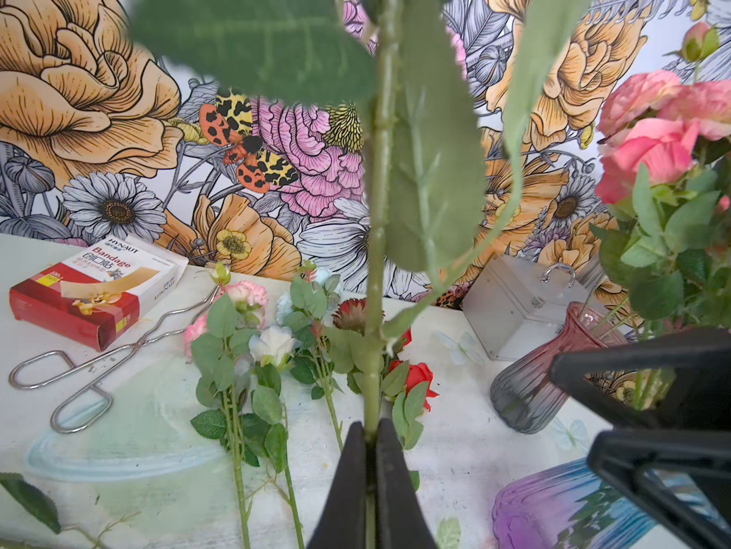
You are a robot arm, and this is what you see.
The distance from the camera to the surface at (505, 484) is 0.45 metres.
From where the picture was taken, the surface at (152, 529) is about 0.29 metres away.
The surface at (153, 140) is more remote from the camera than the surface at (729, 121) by 0.18 metres.
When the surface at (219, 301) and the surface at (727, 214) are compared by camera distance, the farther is the surface at (219, 301).
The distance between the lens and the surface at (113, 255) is 0.43 metres.
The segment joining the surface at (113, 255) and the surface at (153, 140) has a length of 0.16 metres.
